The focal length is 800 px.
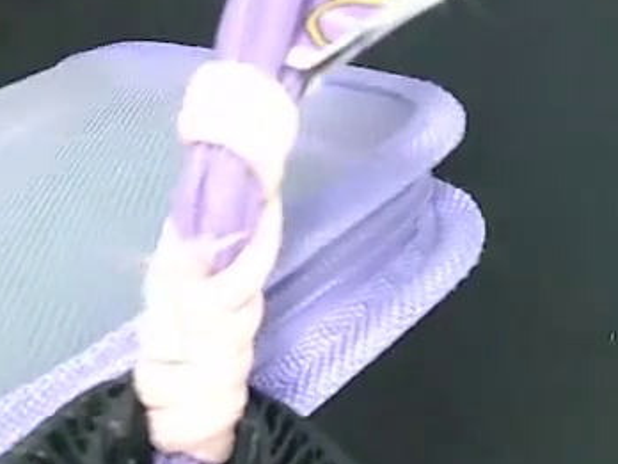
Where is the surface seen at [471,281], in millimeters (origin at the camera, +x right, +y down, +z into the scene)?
(61, 19, 316)

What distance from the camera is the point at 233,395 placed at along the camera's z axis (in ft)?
0.400

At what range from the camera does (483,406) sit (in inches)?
12.59

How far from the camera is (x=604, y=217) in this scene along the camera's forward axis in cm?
33.7

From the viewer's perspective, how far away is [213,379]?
0.119 meters

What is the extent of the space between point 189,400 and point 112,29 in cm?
18.0

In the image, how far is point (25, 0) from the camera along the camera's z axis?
0.841 ft

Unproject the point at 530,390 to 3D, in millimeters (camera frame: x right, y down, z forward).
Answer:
(86, 63, 327)

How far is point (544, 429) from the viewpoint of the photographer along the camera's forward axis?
33.0 cm

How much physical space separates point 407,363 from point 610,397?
92 mm

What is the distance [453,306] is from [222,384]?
20.5 cm

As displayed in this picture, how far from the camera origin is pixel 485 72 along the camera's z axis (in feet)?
1.037

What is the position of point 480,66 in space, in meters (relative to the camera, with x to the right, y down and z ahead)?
(0.063, -0.061, 0.315)

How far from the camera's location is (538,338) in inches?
12.90

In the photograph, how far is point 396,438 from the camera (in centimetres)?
30.7

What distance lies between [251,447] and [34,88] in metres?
0.175
